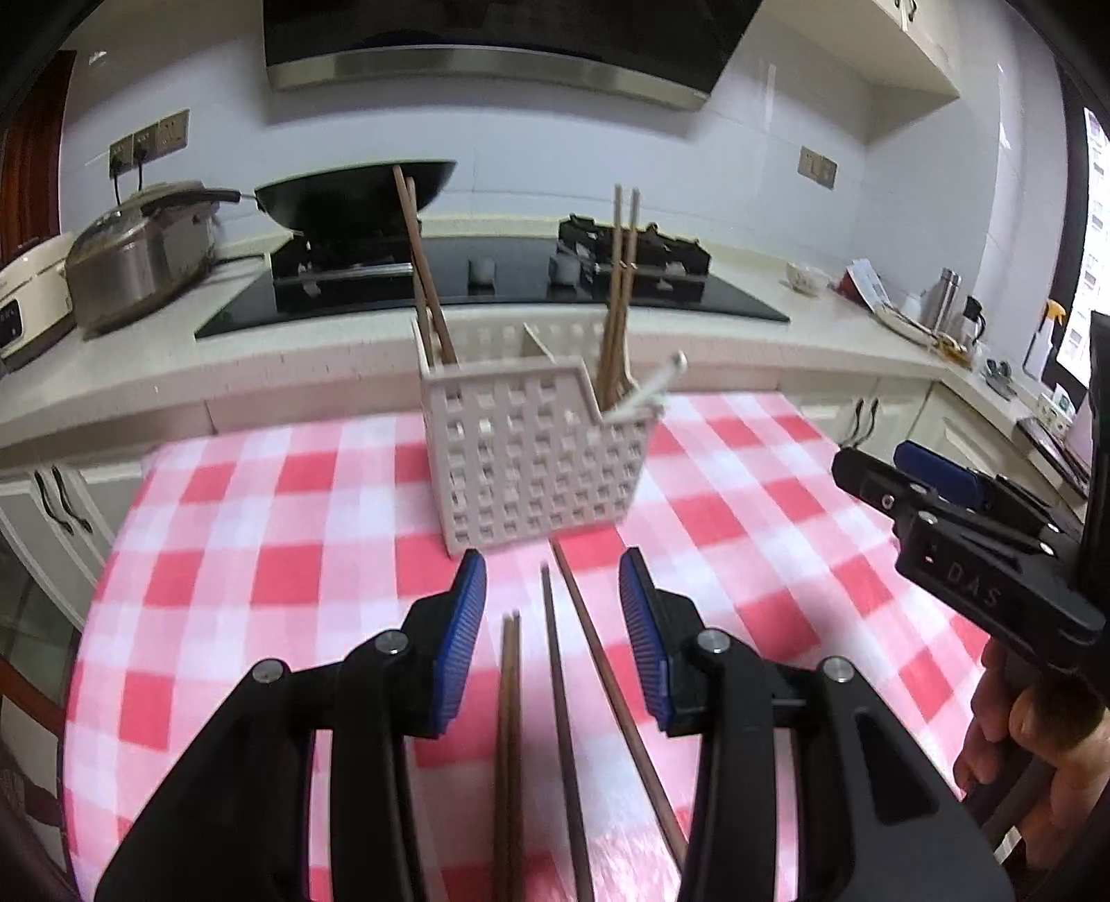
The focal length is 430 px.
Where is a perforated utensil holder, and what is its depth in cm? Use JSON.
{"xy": [526, 458], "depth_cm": 25.5}
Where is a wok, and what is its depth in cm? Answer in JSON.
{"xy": [337, 205], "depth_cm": 41.9}
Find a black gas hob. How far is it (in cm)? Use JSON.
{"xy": [275, 299], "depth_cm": 42.5}
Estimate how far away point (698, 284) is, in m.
0.625
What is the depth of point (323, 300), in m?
0.423
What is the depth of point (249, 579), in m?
0.247
